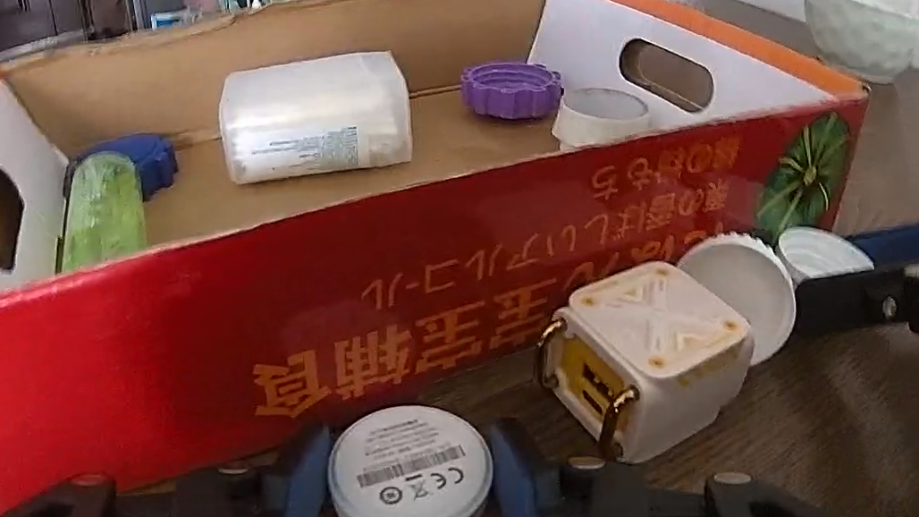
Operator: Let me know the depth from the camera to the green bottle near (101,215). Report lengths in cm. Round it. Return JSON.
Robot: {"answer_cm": 23}
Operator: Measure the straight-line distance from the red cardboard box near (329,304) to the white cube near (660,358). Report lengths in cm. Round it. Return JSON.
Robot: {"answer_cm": 8}
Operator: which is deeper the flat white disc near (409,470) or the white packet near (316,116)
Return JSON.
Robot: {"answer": "white packet"}
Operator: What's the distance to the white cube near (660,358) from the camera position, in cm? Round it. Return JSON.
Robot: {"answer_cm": 15}
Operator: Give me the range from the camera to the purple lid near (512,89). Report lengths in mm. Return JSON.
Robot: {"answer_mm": 332}
